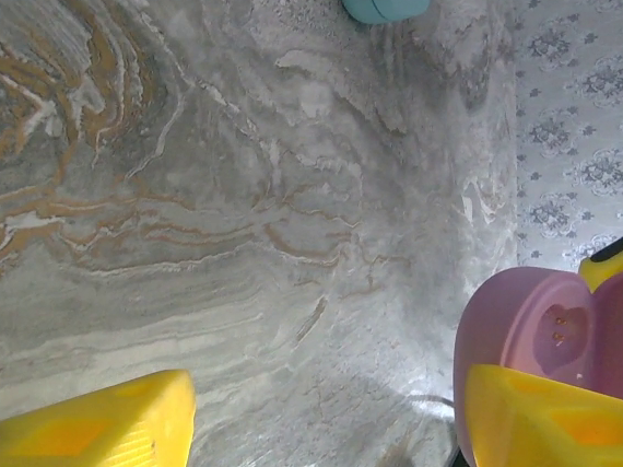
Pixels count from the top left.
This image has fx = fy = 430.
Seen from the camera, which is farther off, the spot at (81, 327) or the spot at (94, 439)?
the spot at (81, 327)
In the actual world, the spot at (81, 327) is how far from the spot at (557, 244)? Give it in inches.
approx. 25.3 inches
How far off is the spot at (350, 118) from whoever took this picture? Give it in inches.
approx. 8.0 inches
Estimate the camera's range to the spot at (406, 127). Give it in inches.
approx. 10.1 inches
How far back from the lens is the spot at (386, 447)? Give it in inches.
approx. 9.8 inches
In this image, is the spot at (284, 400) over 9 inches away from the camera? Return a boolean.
false
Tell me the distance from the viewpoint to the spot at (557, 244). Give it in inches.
approx. 23.7 inches
